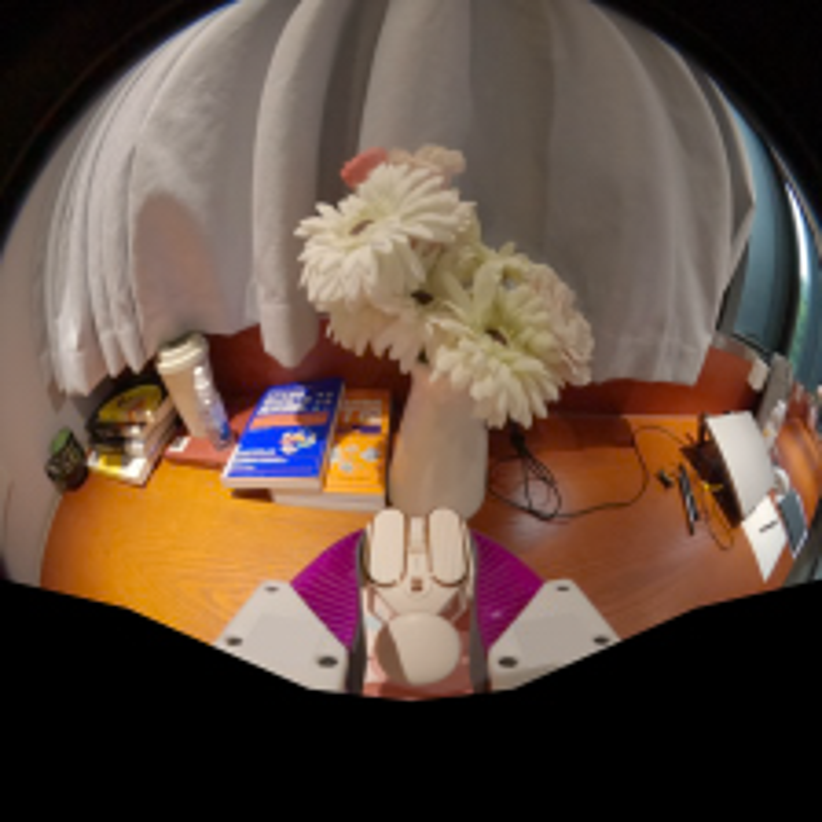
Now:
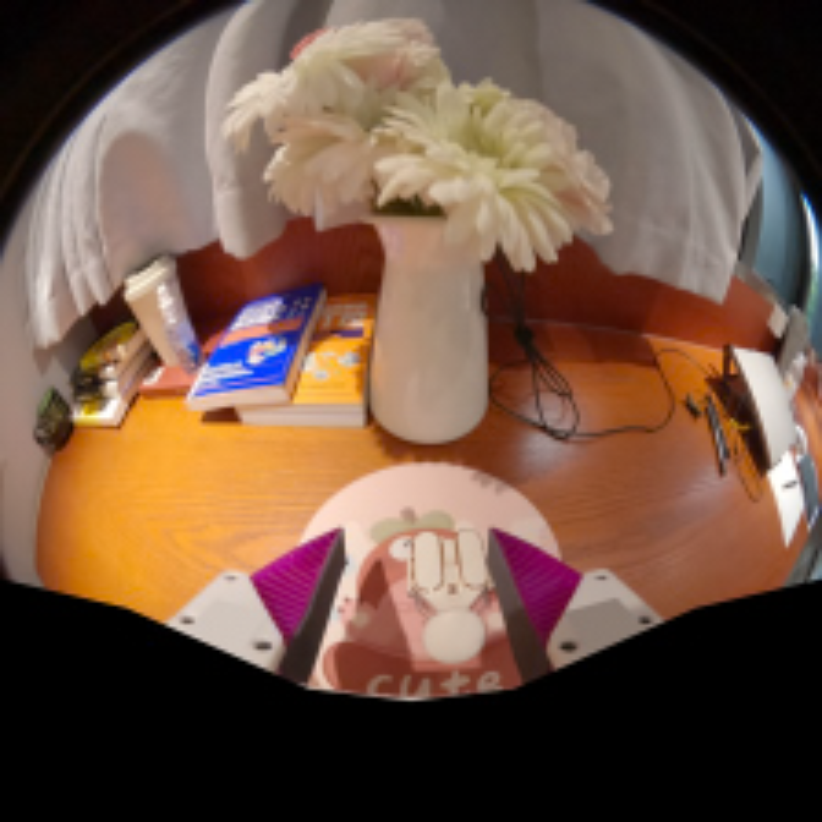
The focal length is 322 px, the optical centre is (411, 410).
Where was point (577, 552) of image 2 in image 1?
hidden
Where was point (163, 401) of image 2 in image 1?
[190, 470]
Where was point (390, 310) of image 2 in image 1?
[414, 426]
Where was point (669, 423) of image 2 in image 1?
[642, 496]
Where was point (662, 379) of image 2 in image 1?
[637, 457]
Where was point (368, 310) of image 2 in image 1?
[383, 406]
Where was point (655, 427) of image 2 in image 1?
[629, 501]
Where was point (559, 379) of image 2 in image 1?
[544, 470]
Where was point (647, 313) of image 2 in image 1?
[627, 397]
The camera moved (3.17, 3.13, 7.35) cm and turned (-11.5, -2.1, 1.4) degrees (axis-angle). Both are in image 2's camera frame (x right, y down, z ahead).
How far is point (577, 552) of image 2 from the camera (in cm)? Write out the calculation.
Same point in image 1: hidden, so can't triangulate
Depth ≈ 24.2 cm
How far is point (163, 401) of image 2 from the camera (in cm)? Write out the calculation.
Same point in image 1: (190, 470)
Lens distortion: too large to triangulate
Depth ≈ 37.0 cm
